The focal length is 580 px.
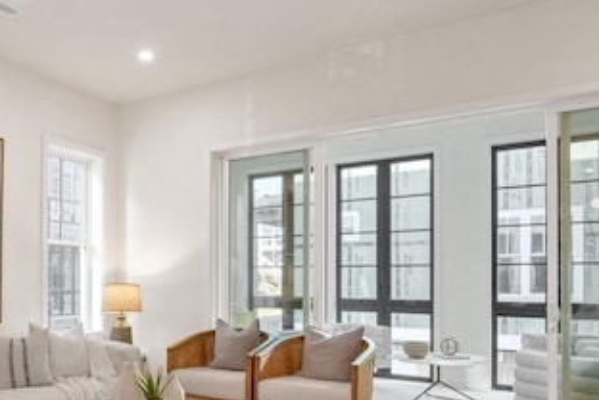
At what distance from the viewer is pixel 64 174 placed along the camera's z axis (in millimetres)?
5268

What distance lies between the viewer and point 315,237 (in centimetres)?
505

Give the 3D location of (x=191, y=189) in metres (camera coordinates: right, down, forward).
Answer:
(-1.03, -0.09, 5.40)

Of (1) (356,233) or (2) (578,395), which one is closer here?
(2) (578,395)

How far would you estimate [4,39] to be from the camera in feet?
13.8

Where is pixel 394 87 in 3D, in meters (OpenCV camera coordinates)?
(0.67, -0.82, 4.78)

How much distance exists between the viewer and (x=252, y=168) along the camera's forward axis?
17.6ft

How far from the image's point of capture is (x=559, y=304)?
4.24m

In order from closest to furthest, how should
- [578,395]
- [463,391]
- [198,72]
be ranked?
[578,395] → [198,72] → [463,391]

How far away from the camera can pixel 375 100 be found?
4824 millimetres

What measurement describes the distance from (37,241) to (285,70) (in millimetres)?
2572

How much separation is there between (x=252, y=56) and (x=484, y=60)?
67.1 inches

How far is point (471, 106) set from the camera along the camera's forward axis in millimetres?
4540

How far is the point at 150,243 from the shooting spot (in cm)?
551

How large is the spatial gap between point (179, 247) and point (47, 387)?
78.8 inches

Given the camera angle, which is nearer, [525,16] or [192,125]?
[525,16]

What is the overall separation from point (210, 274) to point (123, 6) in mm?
2374

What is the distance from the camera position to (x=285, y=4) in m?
4.14

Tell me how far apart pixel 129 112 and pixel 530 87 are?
3.52 metres

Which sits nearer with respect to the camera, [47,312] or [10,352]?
[10,352]

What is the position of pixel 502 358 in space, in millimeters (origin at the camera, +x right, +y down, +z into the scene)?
(2123, 1742, 6651)

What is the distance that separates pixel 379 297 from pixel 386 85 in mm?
3149

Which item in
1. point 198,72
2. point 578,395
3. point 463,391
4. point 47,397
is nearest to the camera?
point 47,397
